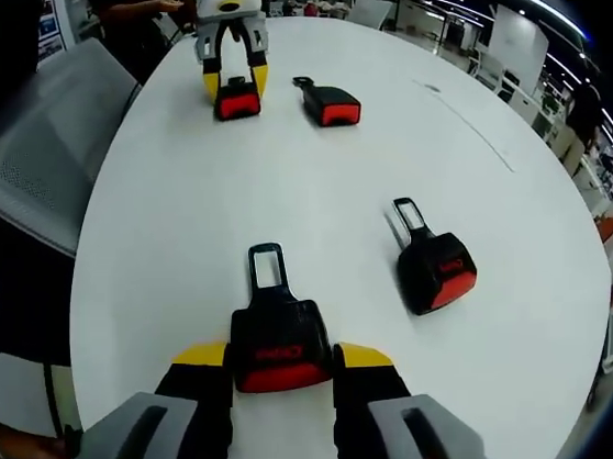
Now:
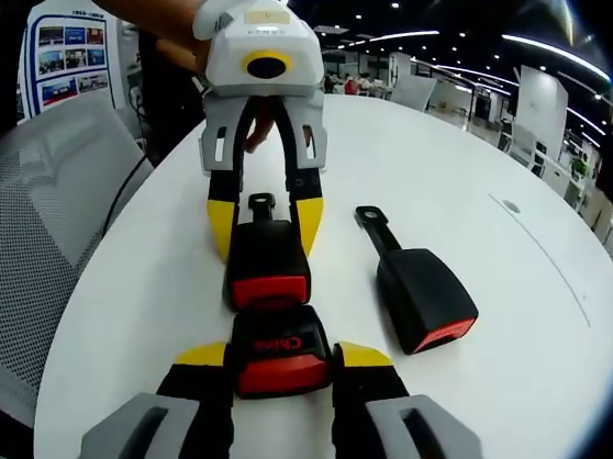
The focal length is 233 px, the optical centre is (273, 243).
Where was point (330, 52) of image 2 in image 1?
out of view
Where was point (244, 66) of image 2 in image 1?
[217, 8]
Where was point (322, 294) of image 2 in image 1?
[272, 111]
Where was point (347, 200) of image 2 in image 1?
[289, 77]
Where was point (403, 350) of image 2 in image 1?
[321, 127]
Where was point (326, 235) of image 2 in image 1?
[274, 91]
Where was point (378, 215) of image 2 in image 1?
[307, 80]
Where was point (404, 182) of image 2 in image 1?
[335, 68]
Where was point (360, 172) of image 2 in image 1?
[301, 64]
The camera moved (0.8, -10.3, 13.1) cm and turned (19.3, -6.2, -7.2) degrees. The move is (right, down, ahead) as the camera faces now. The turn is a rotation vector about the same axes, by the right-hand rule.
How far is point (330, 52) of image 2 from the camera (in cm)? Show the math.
Same point in image 1: out of view, so can't triangulate
Depth: about 456.1 cm
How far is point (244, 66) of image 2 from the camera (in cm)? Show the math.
Same point in image 1: (217, 8)
Lens distortion: too large to triangulate
Depth: about 11.2 cm
